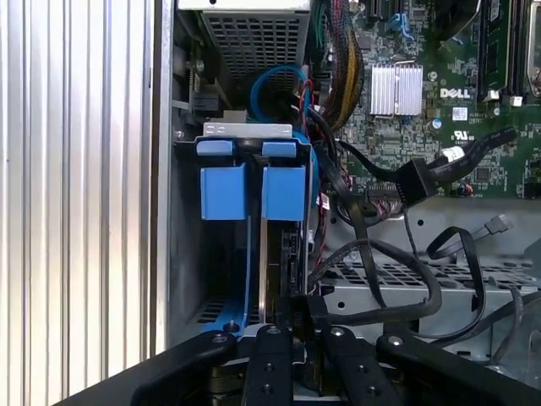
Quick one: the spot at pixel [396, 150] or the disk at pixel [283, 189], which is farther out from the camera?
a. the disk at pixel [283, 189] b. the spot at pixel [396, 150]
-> b
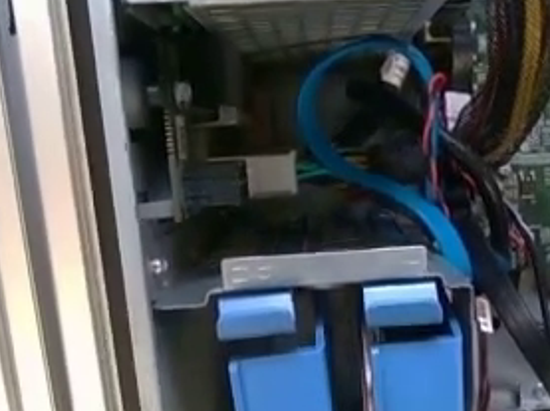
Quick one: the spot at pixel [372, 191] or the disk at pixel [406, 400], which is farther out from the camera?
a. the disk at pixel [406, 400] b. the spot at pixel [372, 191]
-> b
